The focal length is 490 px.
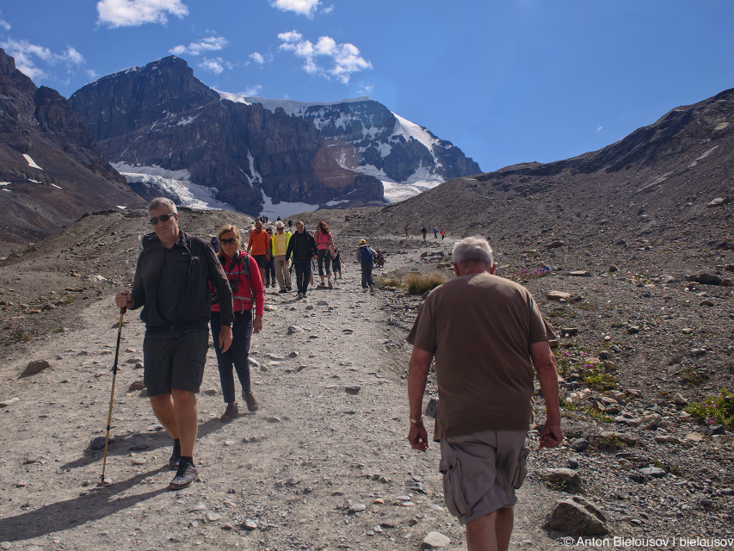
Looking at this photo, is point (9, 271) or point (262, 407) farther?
point (9, 271)

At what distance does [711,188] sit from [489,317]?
32.1m

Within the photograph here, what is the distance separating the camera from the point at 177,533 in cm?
313

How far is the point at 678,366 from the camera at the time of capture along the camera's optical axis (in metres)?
6.67

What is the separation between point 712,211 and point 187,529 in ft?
90.0

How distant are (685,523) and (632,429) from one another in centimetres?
191

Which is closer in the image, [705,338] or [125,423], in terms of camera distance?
[125,423]

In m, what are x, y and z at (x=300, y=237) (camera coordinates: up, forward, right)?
(0.93, 11.86, -1.61)

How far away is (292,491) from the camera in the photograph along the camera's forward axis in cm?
372

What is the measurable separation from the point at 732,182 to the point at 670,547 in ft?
103

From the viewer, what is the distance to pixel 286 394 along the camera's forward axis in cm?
591

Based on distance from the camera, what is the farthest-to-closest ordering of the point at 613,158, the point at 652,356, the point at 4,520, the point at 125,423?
the point at 613,158, the point at 652,356, the point at 125,423, the point at 4,520

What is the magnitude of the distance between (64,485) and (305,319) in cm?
630

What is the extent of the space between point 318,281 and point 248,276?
13.0m

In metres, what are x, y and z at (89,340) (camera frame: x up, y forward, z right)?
(-1.16, 8.62, -4.96)

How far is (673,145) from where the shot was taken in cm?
4484

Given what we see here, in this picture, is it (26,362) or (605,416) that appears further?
(26,362)

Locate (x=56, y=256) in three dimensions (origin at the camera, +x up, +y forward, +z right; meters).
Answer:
(0.83, 21.58, -13.90)

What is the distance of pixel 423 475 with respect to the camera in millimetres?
3930

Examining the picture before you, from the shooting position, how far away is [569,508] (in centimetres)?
324

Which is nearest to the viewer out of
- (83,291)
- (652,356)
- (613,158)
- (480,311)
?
(480,311)

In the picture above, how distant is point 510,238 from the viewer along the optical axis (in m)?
36.9

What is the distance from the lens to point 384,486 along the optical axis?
12.3ft
